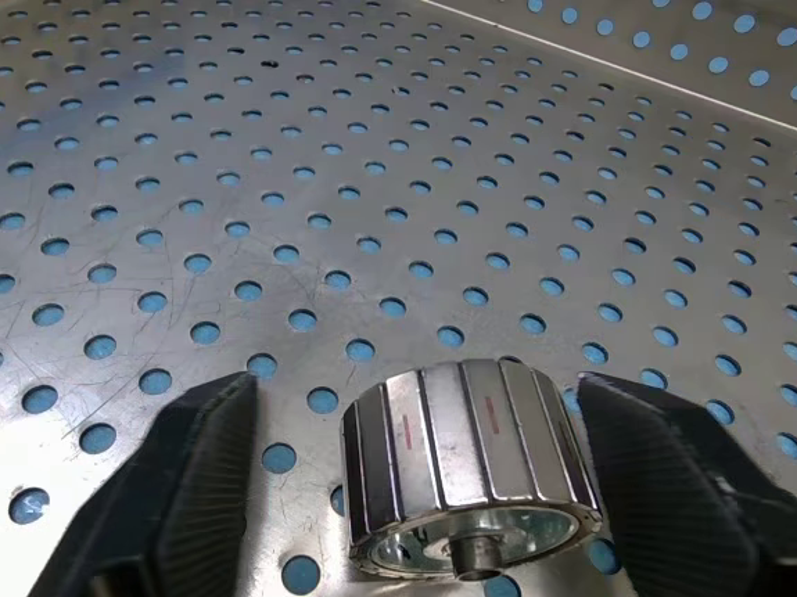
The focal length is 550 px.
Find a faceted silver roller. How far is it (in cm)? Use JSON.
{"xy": [466, 478], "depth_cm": 7.6}
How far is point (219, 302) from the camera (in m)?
0.12
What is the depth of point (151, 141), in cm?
16.0
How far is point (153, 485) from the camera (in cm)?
6.6
